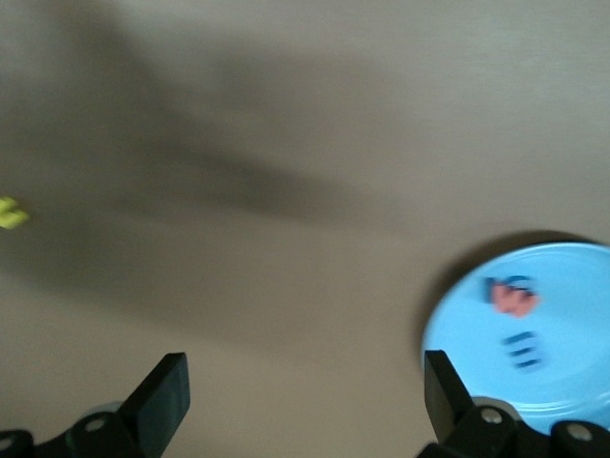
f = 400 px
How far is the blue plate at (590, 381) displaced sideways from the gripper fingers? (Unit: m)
Looks like 0.236 metres right.
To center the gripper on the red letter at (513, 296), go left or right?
Right, judging by the image.
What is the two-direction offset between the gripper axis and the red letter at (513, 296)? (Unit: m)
The in-plane displacement from the gripper axis to the red letter at (513, 296) amounts to 0.153 metres right and 0.025 metres down.
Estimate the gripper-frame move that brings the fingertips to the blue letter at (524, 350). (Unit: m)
Shift 0.175 metres right, 0.079 metres down and 0.166 metres forward.
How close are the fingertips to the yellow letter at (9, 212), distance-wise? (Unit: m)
It measures 0.344 metres.
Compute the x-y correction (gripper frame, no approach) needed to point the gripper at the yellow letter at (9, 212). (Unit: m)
You'd move 0.278 metres left and 0.035 metres up.
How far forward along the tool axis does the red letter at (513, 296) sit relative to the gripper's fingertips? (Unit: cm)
14.5 centimetres more.
